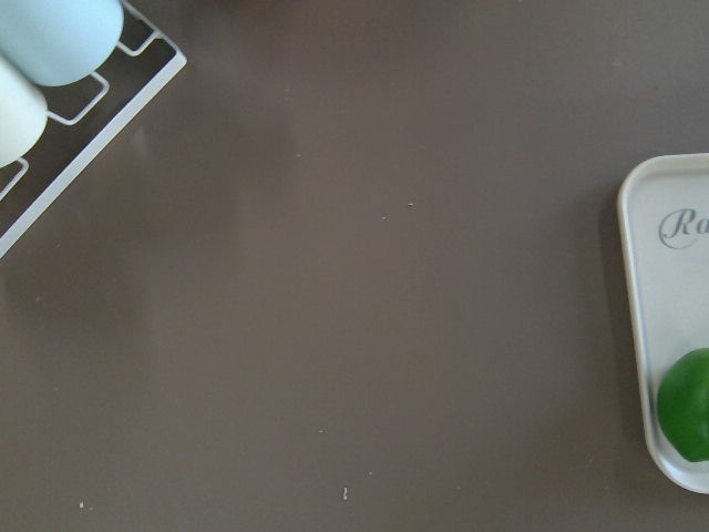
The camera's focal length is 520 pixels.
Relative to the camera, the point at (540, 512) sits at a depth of 34 cm.
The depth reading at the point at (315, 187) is 38 cm.
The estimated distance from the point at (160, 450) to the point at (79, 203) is 19 cm.
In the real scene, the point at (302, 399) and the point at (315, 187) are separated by 15 cm, point to point.
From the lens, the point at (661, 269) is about 35 cm away.
